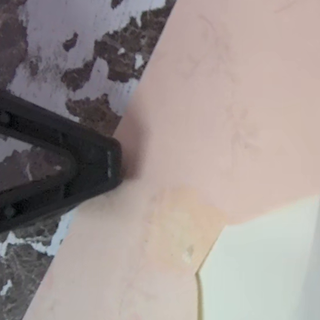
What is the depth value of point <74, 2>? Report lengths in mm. Around 200 millimetres.
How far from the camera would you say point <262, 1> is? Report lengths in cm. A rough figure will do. I'd estimate 13 centimetres.
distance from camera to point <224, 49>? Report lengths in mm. Roughly 134 millimetres from the viewpoint.
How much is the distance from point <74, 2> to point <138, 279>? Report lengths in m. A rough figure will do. Close to 0.12 metres.
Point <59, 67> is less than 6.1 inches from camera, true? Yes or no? No.
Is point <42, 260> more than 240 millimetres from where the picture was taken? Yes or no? No.
